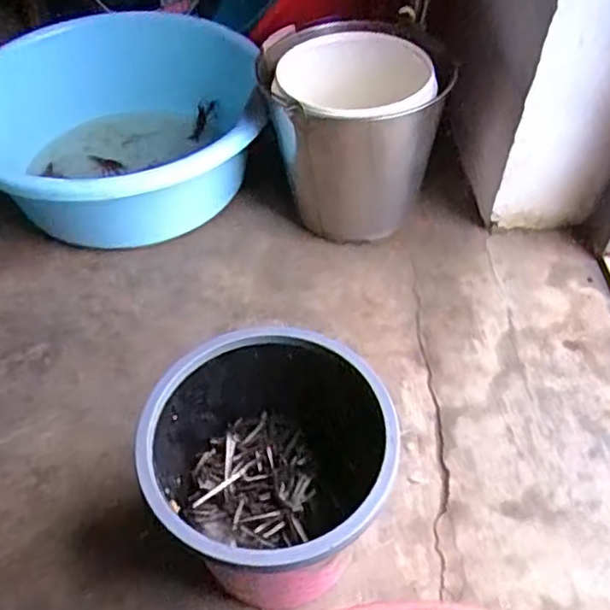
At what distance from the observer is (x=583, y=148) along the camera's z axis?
104.5 centimetres

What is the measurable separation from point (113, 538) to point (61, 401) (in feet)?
0.74

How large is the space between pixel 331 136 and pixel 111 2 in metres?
0.73

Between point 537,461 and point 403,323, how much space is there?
0.31 metres

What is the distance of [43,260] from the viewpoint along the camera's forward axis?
1141 mm

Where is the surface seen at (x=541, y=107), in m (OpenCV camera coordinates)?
(0.358, -0.300, 0.993)

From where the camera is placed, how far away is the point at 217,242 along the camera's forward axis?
1.19m

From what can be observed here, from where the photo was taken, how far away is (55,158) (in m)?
1.27

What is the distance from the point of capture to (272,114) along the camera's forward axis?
41.71 inches

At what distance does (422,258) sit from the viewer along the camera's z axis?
3.825 ft

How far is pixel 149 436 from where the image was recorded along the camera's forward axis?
663 mm

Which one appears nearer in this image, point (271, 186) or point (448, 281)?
point (448, 281)

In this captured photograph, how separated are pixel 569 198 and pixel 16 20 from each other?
4.835ft

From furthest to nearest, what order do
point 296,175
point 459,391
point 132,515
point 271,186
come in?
point 271,186, point 296,175, point 459,391, point 132,515

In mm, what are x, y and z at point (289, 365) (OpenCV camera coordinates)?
(-19, 74, 801)

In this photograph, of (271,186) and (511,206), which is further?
(271,186)

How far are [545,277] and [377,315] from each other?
293mm

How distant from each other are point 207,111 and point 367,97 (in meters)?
0.42

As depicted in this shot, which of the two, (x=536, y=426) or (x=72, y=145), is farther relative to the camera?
(x=72, y=145)

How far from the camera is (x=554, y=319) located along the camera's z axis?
1.05 metres

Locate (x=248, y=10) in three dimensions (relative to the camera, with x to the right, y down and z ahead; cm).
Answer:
(-15.1, -78.4, 174.3)

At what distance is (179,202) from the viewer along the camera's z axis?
1089mm

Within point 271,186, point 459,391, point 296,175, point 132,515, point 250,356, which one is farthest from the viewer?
point 271,186
